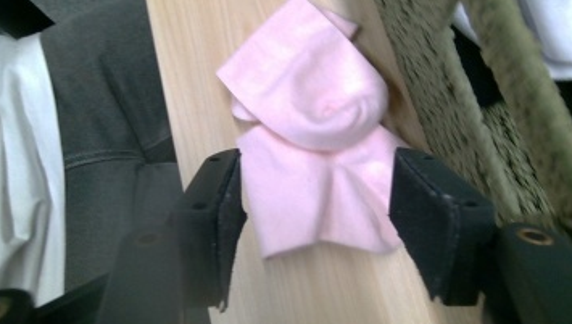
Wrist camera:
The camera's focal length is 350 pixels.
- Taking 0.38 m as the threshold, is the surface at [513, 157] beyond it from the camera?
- No.
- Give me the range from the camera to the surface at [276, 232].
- Seen from the camera, the surface at [276, 232] lies at a depth of 0.204 m.
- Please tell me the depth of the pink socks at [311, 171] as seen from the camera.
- The camera sees the pink socks at [311, 171] at a depth of 0.206 m.
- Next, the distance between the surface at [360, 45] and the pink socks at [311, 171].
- The pink socks at [311, 171] lies at a distance from the surface at [360, 45] of about 0.092 m.
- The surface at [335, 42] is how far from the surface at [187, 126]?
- In the real scene, the surface at [187, 126] and the surface at [335, 42] are separated by 0.116 m, point to point.
